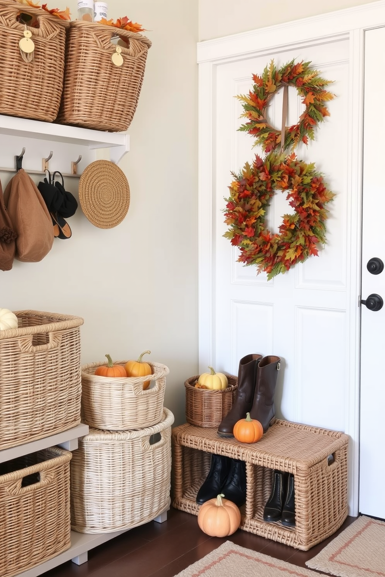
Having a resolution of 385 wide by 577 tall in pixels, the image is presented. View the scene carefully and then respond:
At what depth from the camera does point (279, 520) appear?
234 centimetres

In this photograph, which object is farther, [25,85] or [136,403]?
[136,403]

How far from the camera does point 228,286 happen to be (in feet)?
9.44

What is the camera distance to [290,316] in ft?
8.78

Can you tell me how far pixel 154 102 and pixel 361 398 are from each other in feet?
5.14

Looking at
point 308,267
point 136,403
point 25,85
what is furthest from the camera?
point 308,267

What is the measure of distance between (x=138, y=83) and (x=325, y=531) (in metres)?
1.83

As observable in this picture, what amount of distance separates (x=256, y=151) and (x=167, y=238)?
0.58m

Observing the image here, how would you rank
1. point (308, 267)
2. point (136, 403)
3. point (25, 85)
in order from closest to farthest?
point (25, 85) < point (136, 403) < point (308, 267)

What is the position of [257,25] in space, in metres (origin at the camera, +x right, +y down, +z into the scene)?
(0.29, -1.19, 2.67)

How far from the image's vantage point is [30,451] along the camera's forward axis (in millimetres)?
1825

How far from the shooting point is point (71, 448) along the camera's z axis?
2002 millimetres

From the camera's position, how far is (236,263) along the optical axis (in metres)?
2.83

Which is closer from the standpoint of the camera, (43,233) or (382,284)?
(43,233)

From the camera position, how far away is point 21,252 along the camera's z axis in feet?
6.44

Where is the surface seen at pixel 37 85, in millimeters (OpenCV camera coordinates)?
(-479, -629, 1823)

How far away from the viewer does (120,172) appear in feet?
7.70

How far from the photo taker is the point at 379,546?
2.21 metres

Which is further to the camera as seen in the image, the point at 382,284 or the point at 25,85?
the point at 382,284

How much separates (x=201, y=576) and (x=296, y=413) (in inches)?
35.7

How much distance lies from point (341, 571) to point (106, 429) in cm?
95

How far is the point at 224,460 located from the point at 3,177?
4.88 feet

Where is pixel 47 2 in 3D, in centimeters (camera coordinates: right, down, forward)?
(-52, -104, 214)
